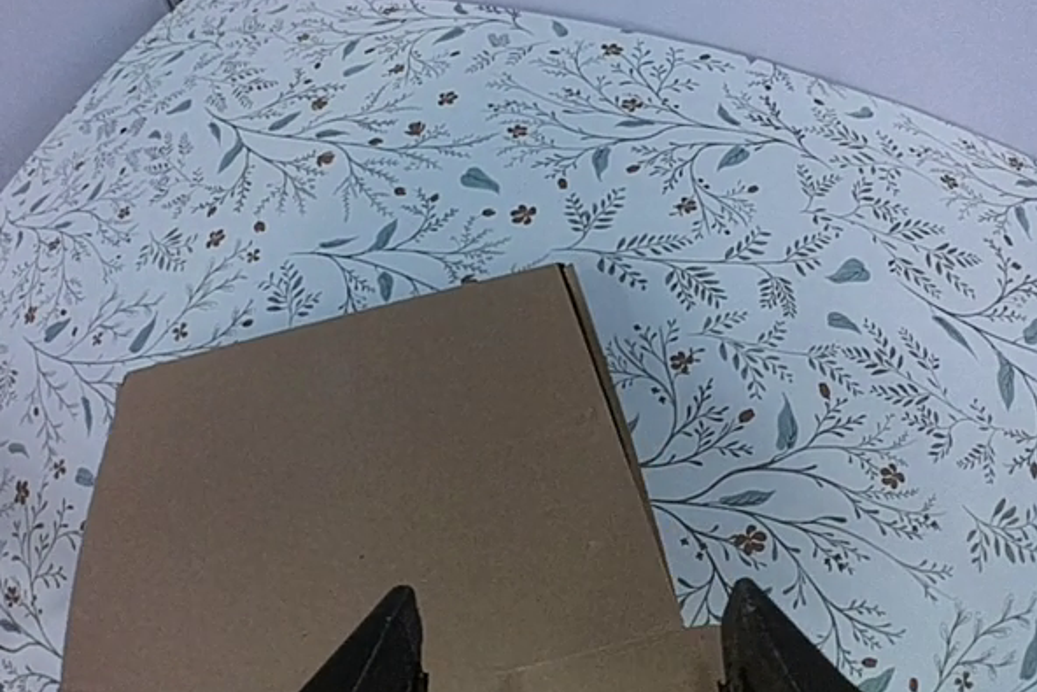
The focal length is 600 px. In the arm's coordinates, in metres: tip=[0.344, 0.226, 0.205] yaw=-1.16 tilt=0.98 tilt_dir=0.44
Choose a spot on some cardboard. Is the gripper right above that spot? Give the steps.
Cardboard: pixel (433, 444)
Spot straight below the gripper: (583, 623)
Error right in the image ~ -0.058 m
Error up in the image ~ 0.070 m
Image right, in the arm's axes = (cos(yaw), sin(yaw)) = (cos(-1.16), sin(-1.16)) = (0.399, -0.917)
Image up, in the arm's axes = (-sin(yaw), cos(yaw)) = (0.917, 0.399)
Move = error right * image right + error up * image up = -0.058 * (0.399, -0.917) + 0.070 * (0.917, 0.399) = (0.041, 0.081) m
New position = tip + move = (0.344, 0.226) + (0.041, 0.081) = (0.385, 0.307) m
Length of the move = sqrt(0.041**2 + 0.081**2) = 0.091 m
Lined up (within 0.02 m)? 0.091 >= 0.02, so no
